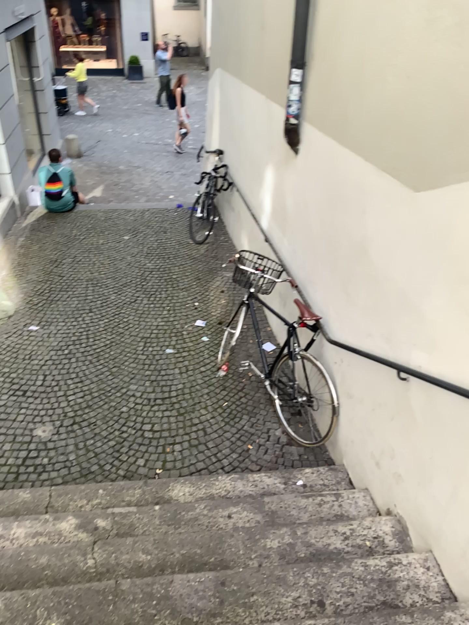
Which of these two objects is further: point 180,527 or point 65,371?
point 65,371

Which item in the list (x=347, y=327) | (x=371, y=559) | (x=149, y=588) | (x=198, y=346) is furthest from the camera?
(x=198, y=346)

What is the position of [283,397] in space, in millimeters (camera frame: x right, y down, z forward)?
(408, 755, 4234)

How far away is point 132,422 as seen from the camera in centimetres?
388

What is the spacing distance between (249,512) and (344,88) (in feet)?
8.33

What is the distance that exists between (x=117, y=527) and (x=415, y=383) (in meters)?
1.68

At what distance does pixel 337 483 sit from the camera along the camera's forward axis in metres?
3.12

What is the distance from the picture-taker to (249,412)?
404 cm

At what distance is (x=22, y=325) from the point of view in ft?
16.3

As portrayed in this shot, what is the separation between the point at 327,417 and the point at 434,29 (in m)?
2.42

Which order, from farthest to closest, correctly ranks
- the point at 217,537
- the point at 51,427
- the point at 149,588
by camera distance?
the point at 51,427 > the point at 217,537 > the point at 149,588

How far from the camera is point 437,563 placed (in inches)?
91.3

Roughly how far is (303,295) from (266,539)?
7.11ft

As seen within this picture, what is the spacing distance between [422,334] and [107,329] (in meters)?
3.28

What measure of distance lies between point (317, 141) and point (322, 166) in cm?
20

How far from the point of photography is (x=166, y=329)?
4.98 metres

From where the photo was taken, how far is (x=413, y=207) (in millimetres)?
2443

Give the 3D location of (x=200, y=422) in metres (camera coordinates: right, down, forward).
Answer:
(-0.25, 0.88, 3.91)

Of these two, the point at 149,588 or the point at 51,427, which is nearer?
the point at 149,588

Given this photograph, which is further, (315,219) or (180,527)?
(315,219)

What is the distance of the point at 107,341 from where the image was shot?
4773mm

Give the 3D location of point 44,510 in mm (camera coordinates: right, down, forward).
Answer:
(-1068, 1153, 2916)

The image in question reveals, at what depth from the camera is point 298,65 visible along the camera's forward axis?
3.73 m
